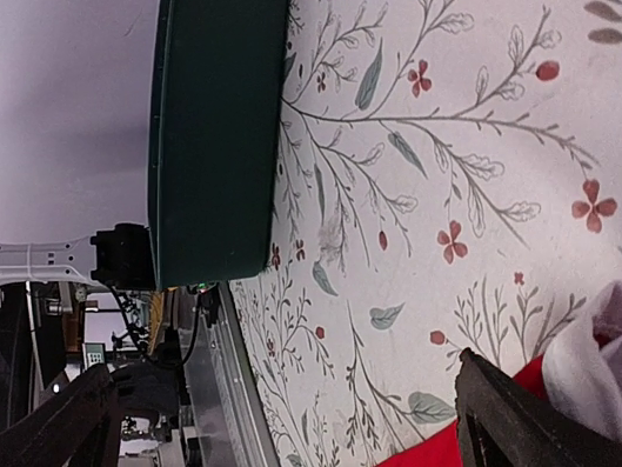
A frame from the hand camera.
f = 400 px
Please find the distance between the flower-printed table cover near (466, 167) and the gripper's fingertips. Roughly is fine. Write numbers in words. -> Nine centimetres
gap between jaw tips and the red cloth near (437, 452)? Roughly is fine. Write numbers in words. -> Eight centimetres
